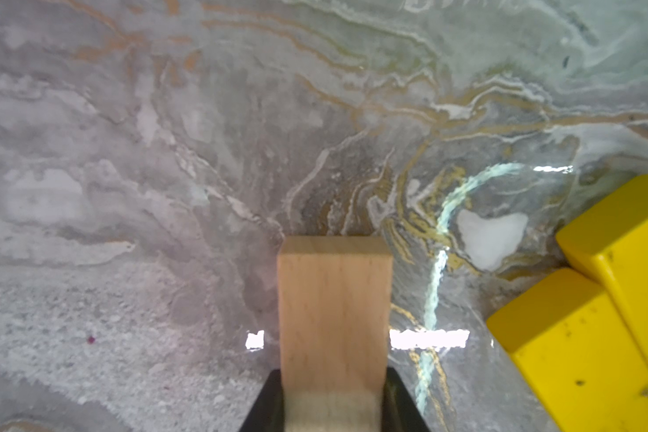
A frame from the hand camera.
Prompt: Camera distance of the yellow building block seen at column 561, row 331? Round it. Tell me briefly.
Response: The yellow building block seen at column 561, row 331 sits about 8 cm away.

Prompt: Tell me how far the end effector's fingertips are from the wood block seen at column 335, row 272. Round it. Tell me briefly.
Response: The wood block seen at column 335, row 272 is 4 cm away.

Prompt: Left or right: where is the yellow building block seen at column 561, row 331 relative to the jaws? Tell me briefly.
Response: Going by the photo, right.

